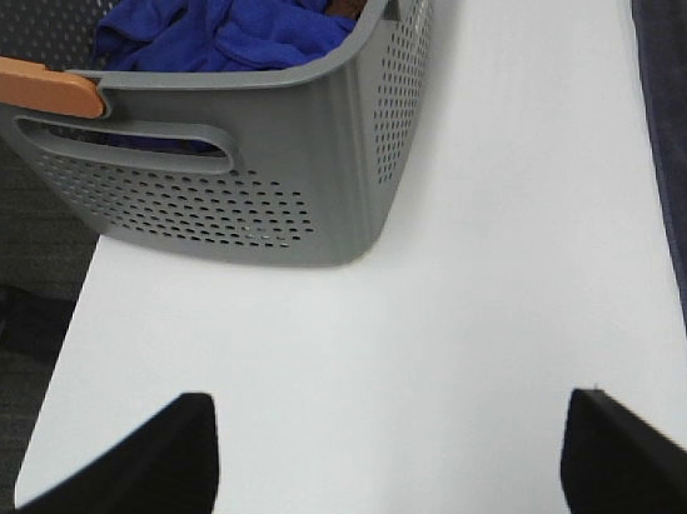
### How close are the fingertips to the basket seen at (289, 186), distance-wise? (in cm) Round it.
About 25cm.

